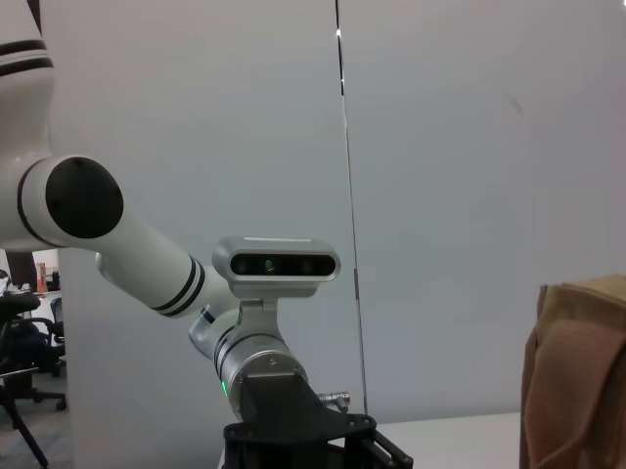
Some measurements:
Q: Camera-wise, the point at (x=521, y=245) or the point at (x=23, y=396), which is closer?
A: point at (x=521, y=245)
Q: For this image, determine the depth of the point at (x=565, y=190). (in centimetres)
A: 83
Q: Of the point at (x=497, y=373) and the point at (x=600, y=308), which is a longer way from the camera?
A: point at (x=497, y=373)
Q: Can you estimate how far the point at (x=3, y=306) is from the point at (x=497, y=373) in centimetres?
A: 237
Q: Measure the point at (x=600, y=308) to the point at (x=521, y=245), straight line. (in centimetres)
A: 53
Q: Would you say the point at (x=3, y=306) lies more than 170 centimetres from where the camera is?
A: yes
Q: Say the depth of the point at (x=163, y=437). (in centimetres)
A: 82
